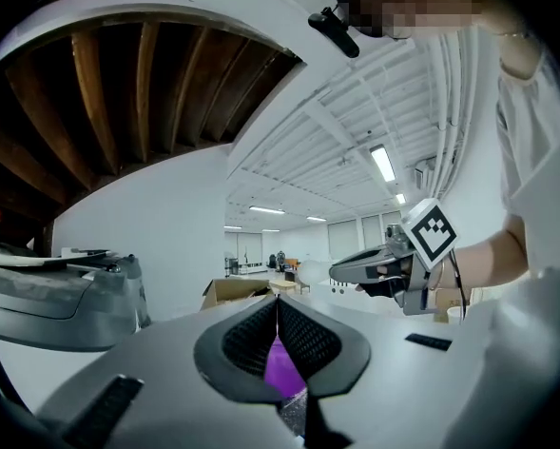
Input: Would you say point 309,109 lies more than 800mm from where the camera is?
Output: Yes
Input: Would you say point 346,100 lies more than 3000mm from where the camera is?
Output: No
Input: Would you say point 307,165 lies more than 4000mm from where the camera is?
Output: No
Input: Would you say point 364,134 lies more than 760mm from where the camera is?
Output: Yes
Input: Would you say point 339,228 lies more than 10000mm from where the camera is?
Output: No
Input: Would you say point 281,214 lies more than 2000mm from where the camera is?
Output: Yes
